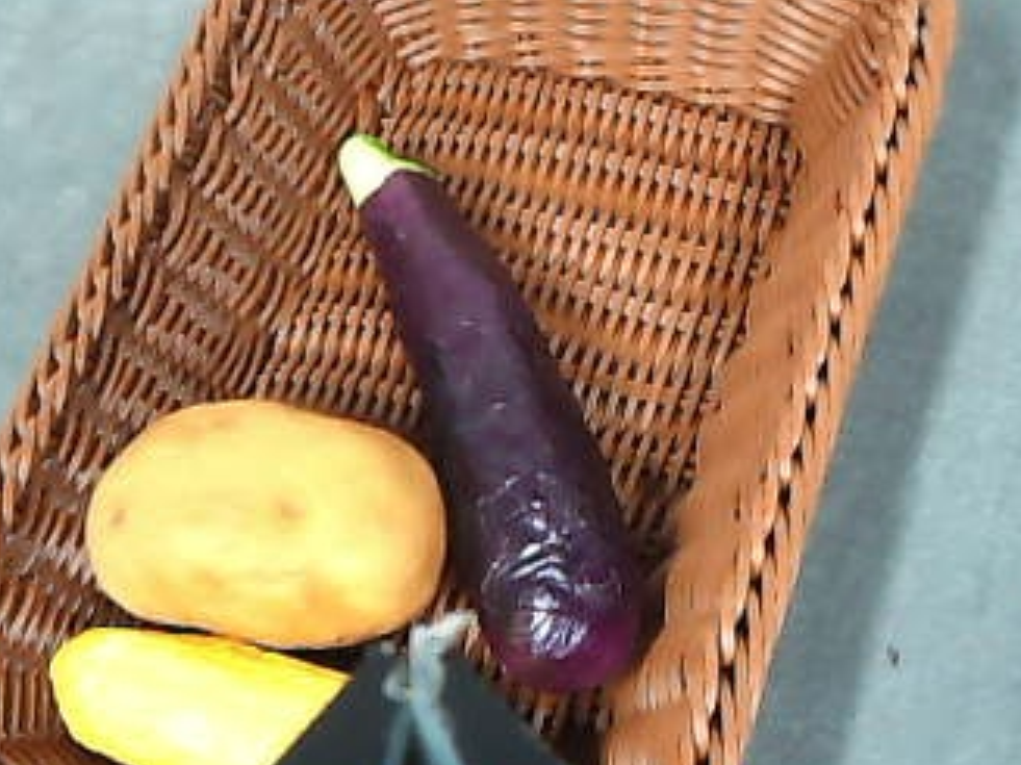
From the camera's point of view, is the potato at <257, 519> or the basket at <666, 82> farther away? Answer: The basket
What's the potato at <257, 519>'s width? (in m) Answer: 0.056 meters
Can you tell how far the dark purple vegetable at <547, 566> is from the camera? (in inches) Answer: 12.8 inches
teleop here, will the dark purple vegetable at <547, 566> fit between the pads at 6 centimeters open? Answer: Yes
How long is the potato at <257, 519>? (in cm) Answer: 8.7 centimeters
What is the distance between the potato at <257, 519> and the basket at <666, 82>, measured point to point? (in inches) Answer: 7.3 inches
